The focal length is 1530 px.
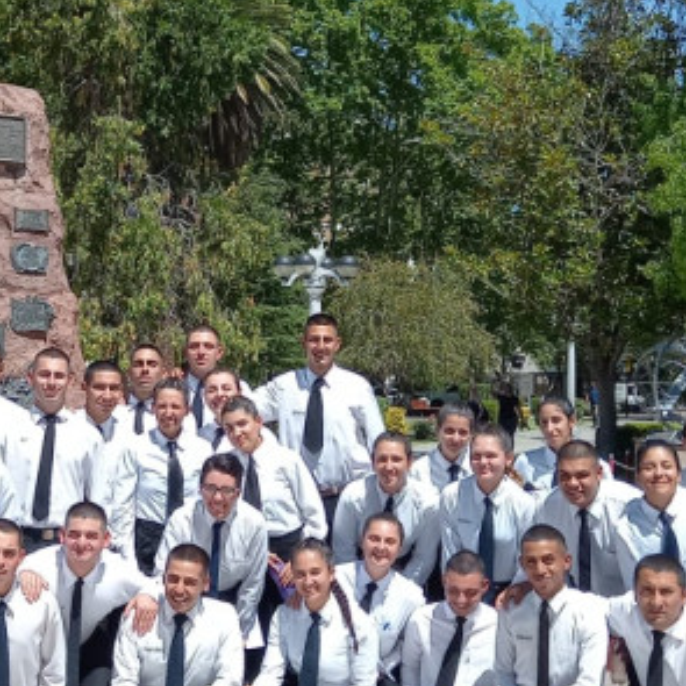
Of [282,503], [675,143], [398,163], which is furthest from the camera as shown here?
[398,163]

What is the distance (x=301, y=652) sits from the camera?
19.6 feet

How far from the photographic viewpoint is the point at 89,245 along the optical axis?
2294 cm

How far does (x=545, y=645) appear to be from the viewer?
580 centimetres

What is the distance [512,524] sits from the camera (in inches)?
265

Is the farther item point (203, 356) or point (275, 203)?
point (275, 203)

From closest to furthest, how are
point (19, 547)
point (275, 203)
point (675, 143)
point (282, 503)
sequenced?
1. point (19, 547)
2. point (282, 503)
3. point (675, 143)
4. point (275, 203)

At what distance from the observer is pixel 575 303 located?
2297cm

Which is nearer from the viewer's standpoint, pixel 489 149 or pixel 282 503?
pixel 282 503

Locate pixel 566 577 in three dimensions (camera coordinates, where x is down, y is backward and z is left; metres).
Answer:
(0.90, -6.12, -0.85)

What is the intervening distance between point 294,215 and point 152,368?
32634 mm

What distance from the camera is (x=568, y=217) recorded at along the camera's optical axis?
21968 millimetres

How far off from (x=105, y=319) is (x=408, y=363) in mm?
10395

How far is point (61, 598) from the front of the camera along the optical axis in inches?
232

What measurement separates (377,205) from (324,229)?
167cm

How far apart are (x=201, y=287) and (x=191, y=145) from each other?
3.47 metres

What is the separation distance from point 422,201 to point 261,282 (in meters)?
12.5

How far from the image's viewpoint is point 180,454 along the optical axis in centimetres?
697

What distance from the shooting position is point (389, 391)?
3789 cm

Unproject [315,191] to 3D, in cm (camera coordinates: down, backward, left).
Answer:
(-394, -4007, 73)

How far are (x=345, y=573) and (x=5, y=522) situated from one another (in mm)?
1509

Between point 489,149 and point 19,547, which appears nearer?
point 19,547

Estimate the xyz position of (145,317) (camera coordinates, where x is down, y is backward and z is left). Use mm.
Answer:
(-380, -22865, 2957)
